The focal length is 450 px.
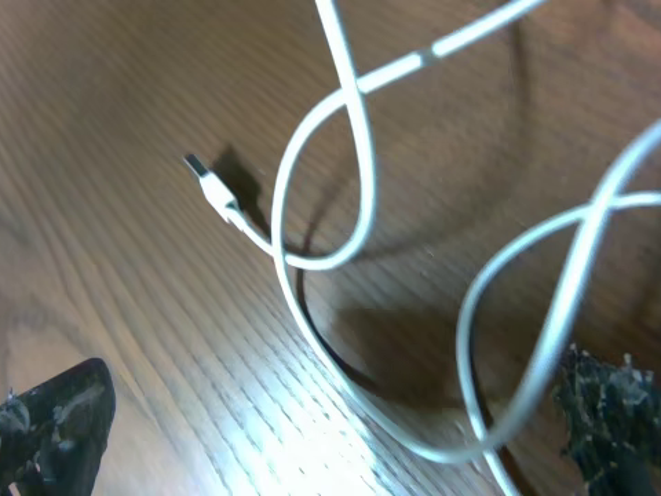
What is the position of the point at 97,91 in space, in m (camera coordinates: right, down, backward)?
(-0.108, -0.072, -0.204)

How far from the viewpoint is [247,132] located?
164 mm

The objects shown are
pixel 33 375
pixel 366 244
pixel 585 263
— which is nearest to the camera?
pixel 585 263

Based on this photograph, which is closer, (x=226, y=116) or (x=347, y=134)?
(x=347, y=134)

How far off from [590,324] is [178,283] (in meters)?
0.134

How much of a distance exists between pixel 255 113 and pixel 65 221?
10.6 centimetres

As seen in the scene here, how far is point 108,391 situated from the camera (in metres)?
0.093

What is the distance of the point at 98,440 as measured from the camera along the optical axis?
0.291 feet

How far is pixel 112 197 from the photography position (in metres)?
0.189

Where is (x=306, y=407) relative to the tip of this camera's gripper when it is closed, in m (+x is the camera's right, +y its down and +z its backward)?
(-0.007, 0.015, -0.044)

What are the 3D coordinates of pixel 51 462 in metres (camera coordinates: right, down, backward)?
(-0.048, 0.037, -0.077)

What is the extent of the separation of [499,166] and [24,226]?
21.4 cm

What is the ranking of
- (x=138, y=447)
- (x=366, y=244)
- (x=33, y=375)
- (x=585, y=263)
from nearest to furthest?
(x=585, y=263) < (x=366, y=244) < (x=138, y=447) < (x=33, y=375)

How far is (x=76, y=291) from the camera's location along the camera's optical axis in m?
0.191

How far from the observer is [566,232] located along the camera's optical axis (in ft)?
0.379

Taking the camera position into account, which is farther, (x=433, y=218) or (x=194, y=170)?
(x=194, y=170)

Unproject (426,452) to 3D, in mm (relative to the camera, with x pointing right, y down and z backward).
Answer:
(26, 56, -123)

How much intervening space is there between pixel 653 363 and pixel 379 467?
7.5cm

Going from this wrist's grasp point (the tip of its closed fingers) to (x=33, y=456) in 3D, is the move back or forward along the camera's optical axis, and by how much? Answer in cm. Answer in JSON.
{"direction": "back", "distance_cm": 2.4}

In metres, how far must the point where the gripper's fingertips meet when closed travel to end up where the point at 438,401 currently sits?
0.042

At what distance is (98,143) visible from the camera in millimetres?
198

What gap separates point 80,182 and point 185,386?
10.7cm

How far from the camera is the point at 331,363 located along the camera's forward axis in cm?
13.7

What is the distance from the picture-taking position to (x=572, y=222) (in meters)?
0.115

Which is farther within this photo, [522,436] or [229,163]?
[229,163]

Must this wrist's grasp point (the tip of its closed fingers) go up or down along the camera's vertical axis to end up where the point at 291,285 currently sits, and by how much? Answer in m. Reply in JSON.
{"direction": "up", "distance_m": 0.022}

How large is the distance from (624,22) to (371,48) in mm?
71
